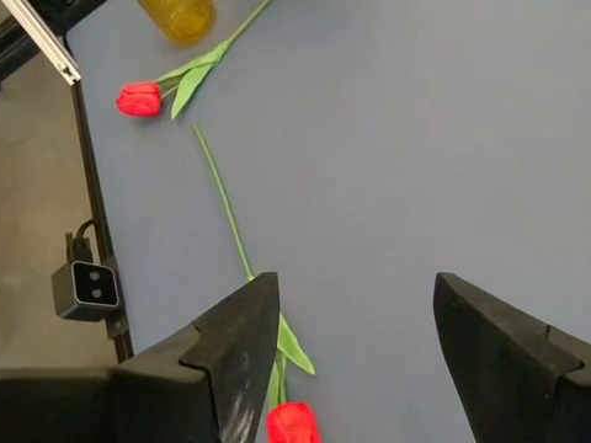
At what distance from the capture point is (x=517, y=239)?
10.61 inches

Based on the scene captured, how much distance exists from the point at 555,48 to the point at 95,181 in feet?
1.57

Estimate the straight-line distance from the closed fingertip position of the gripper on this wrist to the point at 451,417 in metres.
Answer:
0.20

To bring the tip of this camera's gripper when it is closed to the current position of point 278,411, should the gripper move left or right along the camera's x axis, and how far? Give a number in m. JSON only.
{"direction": "left", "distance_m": 0.029}

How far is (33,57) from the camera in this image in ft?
2.00

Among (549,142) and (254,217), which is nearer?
(549,142)

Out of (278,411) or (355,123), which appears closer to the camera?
(278,411)

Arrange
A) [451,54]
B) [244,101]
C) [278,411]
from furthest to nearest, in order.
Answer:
[244,101] > [451,54] > [278,411]

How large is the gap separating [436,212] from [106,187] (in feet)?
1.19

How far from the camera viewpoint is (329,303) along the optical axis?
1.027 ft

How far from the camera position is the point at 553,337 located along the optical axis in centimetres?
6.5

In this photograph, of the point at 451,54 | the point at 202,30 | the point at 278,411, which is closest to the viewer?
the point at 278,411

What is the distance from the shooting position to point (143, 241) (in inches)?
16.28

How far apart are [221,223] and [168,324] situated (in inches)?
4.10

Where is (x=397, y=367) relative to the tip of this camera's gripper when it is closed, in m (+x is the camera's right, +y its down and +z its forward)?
(0.055, 0.085, 0.169)

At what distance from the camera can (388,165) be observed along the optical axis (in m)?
0.33

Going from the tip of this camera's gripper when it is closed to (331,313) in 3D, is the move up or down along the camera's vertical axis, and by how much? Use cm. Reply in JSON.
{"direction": "down", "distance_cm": 5.3}

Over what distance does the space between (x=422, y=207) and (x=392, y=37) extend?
0.17 metres

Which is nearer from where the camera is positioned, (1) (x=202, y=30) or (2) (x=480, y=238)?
(2) (x=480, y=238)

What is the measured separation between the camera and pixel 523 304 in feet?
0.84

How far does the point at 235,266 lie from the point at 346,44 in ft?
0.78

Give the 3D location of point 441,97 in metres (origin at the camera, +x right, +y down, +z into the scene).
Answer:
(0.124, -0.105, 0.327)

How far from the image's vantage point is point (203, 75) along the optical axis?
0.44m

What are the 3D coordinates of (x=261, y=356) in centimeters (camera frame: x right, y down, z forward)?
(-0.7, 2.9, 8.6)

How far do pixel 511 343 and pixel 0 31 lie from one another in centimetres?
78.7

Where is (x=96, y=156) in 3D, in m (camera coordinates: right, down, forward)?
(-0.236, -0.077, 0.485)

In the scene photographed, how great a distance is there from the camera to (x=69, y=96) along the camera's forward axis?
54.3 cm
